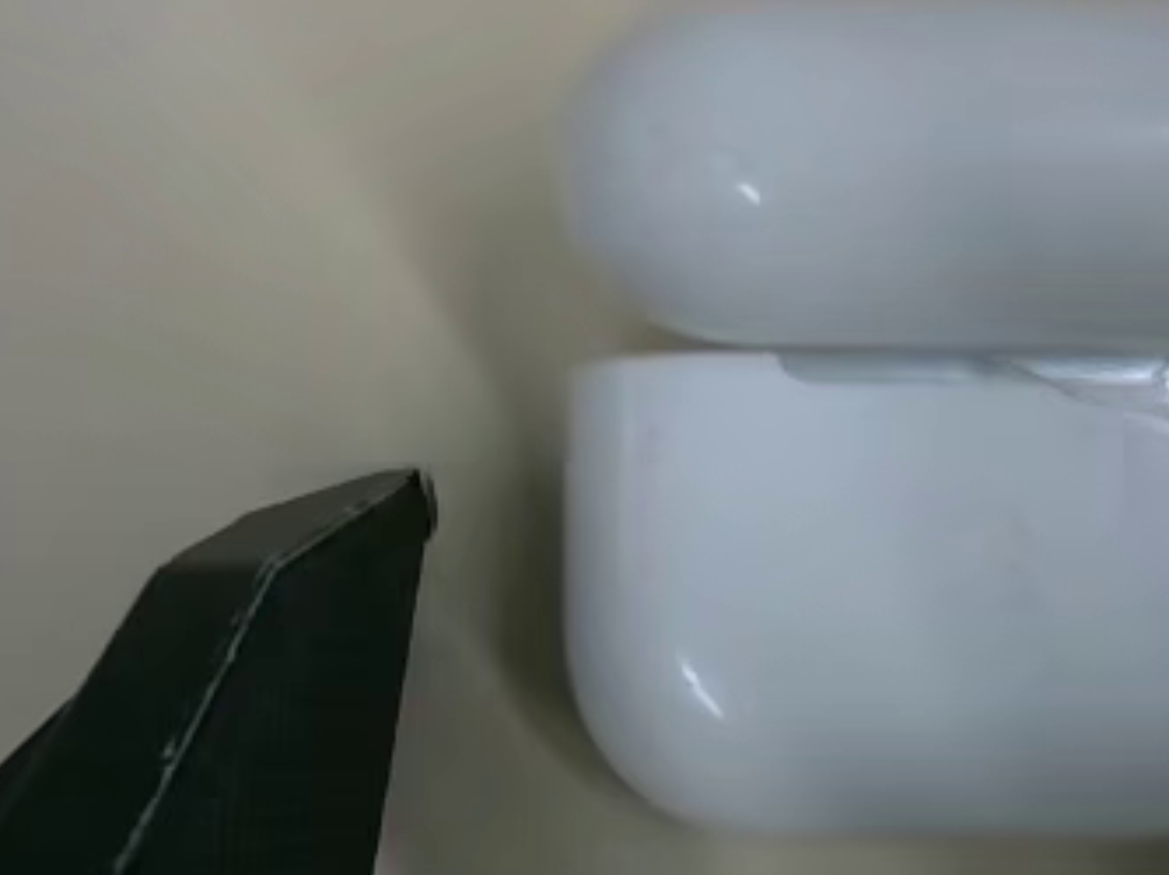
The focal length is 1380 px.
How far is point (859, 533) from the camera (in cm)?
8.5
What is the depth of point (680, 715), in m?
0.085
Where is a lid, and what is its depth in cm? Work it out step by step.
Position in the image: (964, 176)
Endpoints: (990, 347), (993, 1)
Size in pixels = √((993 − 990)² + (347 − 1)²) = 346 px
Physical size ≈ 2.0 cm
Distance from the camera = focal length × physical size / size in pixels = 1380 × 2.0 / 346 = 8.0 cm
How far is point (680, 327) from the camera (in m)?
0.086
